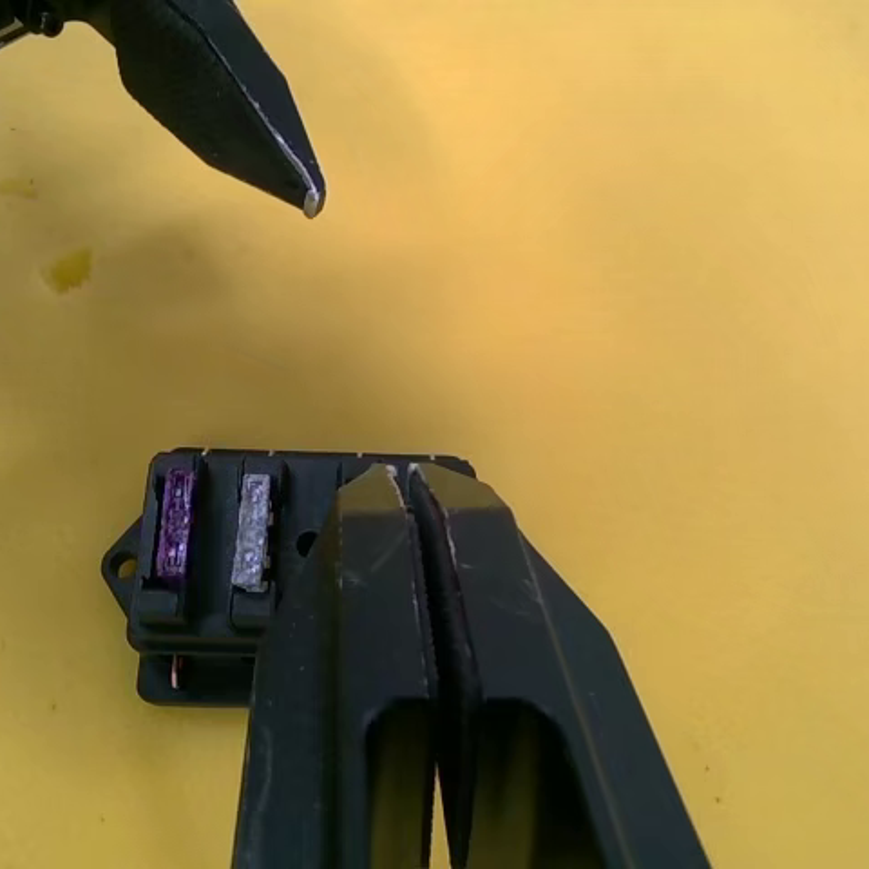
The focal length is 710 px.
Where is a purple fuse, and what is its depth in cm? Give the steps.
Location: (171, 565)
Edge pixels: (169, 585), (180, 469)
Span in pixels = sqrt((180 - 169)^2 + (585 - 469)^2) = 117 px
Actual span: about 2.1 cm
Depth = focal length * actual span / span in pixels = 710 * 2.1 / 117 = 12.7 cm
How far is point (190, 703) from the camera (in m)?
0.128
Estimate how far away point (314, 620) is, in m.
0.066
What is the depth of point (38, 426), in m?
0.155
